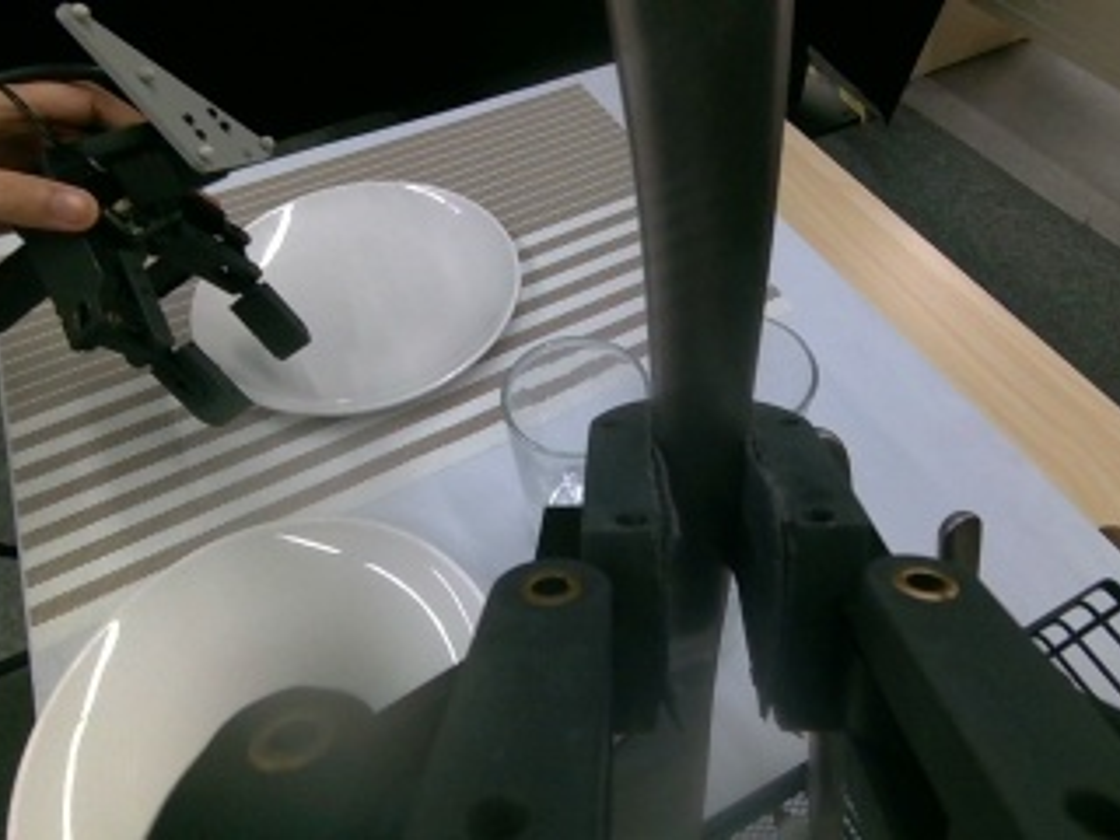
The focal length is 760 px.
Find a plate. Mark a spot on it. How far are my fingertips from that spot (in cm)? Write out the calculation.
Where the fingertips would meet: at (688, 462), depth ≈ 11.2 cm
Plate: at (386, 253), depth ≈ 51.7 cm
Forward = object depth - fingertip depth = 51.7 - 11.2 = 40.5 cm
Right of the fingertips ≈ -17.3 cm
Down from the fingertips ≈ -11.8 cm
Distance = √(forward² + right² + down²) = √(40.5² + (-17.3)² + (-11.8)²) = 45.6 cm
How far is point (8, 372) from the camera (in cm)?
45.6
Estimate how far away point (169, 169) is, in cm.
33.0
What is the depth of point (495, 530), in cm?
39.9
